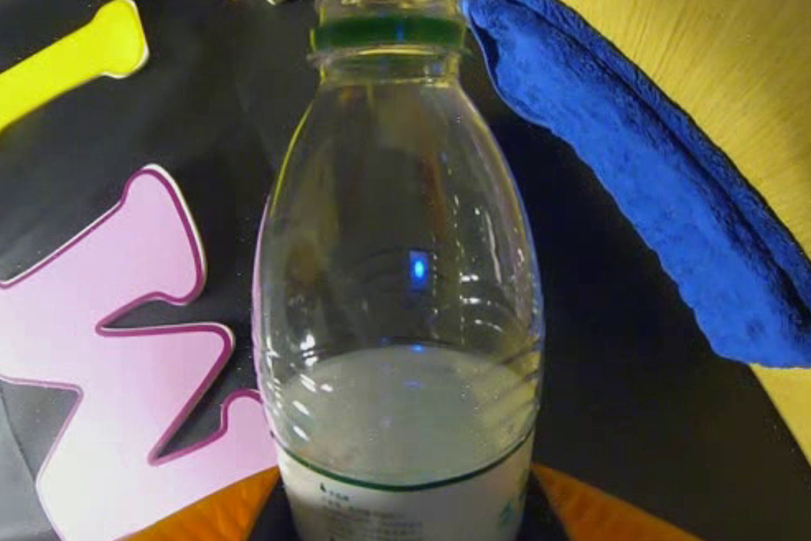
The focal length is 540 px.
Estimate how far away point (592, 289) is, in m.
0.390
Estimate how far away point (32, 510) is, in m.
0.360
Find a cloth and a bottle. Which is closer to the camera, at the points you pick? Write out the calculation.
Cloth: pixel (770, 319), depth ≈ 22.1 cm
Bottle: pixel (398, 281), depth ≈ 8.9 cm
Comparison: 8.9 < 22.1
Answer: bottle
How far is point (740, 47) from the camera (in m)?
0.158
